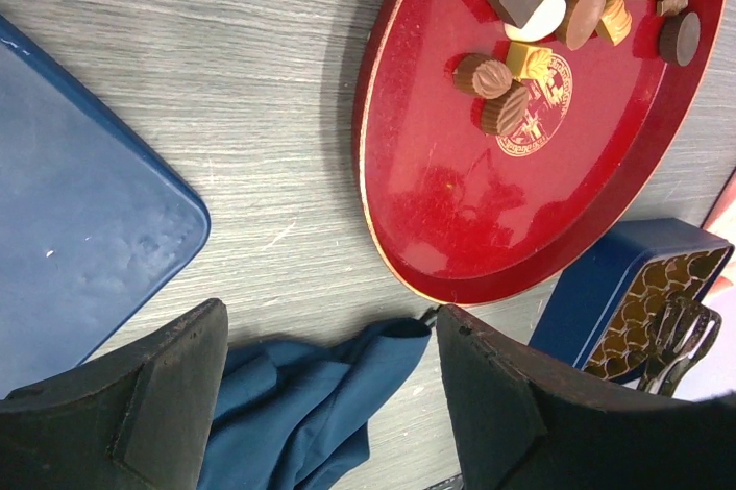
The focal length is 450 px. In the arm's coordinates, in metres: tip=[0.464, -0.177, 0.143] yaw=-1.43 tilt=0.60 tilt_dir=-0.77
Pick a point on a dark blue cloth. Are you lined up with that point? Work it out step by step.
Dark blue cloth: pixel (302, 393)
Spot straight below the gripper: (226, 187)
Error right in the image ~ 0.028 m
Error up in the image ~ -0.144 m
Image right, in the arm's axes = (cos(yaw), sin(yaw)) = (cos(-1.43), sin(-1.43)) = (0.140, -0.990)
Image up, in the arm's axes = (-sin(yaw), cos(yaw)) = (0.990, 0.140)
Move = error right * image right + error up * image up = 0.028 * (0.140, -0.990) + (-0.144) * (0.990, 0.140) = (-0.139, -0.048) m
Goal = tip + move = (0.464, -0.177) + (-0.139, -0.048) = (0.325, -0.225) m
Distance to move = sqrt((-0.139)**2 + (-0.048)**2) = 0.147 m
Lined up (within 0.02 m)? 0.147 >= 0.02, so no
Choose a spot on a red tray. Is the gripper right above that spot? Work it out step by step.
Red tray: pixel (489, 207)
Spot straight below the gripper: (226, 187)
Error right in the image ~ 0.197 m
Error up in the image ~ -0.051 m
Image right, in the arm's axes = (cos(yaw), sin(yaw)) = (cos(-1.43), sin(-1.43)) = (0.140, -0.990)
Image up, in the arm's axes = (-sin(yaw), cos(yaw)) = (0.990, 0.140)
Move = error right * image right + error up * image up = 0.197 * (0.140, -0.990) + (-0.051) * (0.990, 0.140) = (-0.023, -0.202) m
Goal = tip + move = (0.464, -0.177) + (-0.023, -0.202) = (0.441, -0.379) m
Distance to move = sqrt((-0.023)**2 + (-0.202)**2) = 0.203 m
Lined up (within 0.02 m)? 0.203 >= 0.02, so no
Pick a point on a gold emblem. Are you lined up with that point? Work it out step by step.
Gold emblem: pixel (550, 89)
Spot straight below the gripper: (226, 187)
Error right in the image ~ 0.227 m
Error up in the image ~ 0.035 m
Image right, in the arm's axes = (cos(yaw), sin(yaw)) = (cos(-1.43), sin(-1.43)) = (0.140, -0.990)
Image up, in the arm's axes = (-sin(yaw), cos(yaw)) = (0.990, 0.140)
Move = error right * image right + error up * image up = 0.227 * (0.140, -0.990) + 0.035 * (0.990, 0.140) = (0.066, -0.220) m
Goal = tip + move = (0.464, -0.177) + (0.066, -0.220) = (0.530, -0.397) m
Distance to move = sqrt(0.066**2 + (-0.220)**2) = 0.230 m
Lined up (within 0.02 m)? 0.230 >= 0.02, so no
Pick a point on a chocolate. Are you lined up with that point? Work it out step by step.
Chocolate: pixel (680, 35)
Spot straight below the gripper: (226, 187)
Error right in the image ~ 0.329 m
Error up in the image ~ 0.067 m
Image right, in the arm's axes = (cos(yaw), sin(yaw)) = (cos(-1.43), sin(-1.43)) = (0.140, -0.990)
Image up, in the arm's axes = (-sin(yaw), cos(yaw)) = (0.990, 0.140)
Move = error right * image right + error up * image up = 0.329 * (0.140, -0.990) + 0.067 * (0.990, 0.140) = (0.112, -0.316) m
Goal = tip + move = (0.464, -0.177) + (0.112, -0.316) = (0.576, -0.493) m
Distance to move = sqrt(0.112**2 + (-0.316)**2) = 0.335 m
Lined up (within 0.02 m)? 0.335 >= 0.02, so no
